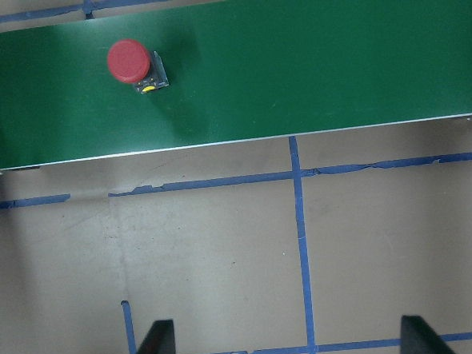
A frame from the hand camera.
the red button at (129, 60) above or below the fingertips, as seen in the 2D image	above
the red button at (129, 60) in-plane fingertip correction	left by 135 millimeters, then up by 161 millimeters
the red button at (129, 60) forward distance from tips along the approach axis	213 millimeters
